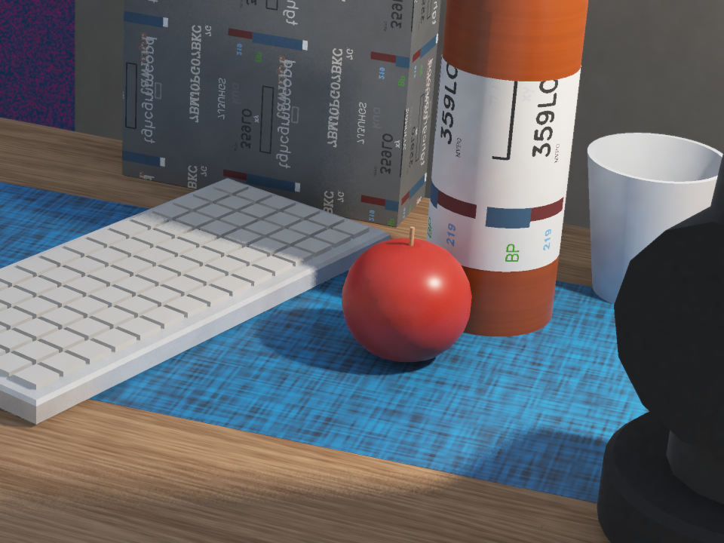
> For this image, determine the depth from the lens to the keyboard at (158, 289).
103.0cm
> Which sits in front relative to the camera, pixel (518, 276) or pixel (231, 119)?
pixel (518, 276)
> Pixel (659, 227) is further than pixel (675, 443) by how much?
21.6cm
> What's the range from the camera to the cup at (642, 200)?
104.8cm
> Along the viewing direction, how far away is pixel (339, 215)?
118.7cm
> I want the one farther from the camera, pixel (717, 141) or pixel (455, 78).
pixel (717, 141)
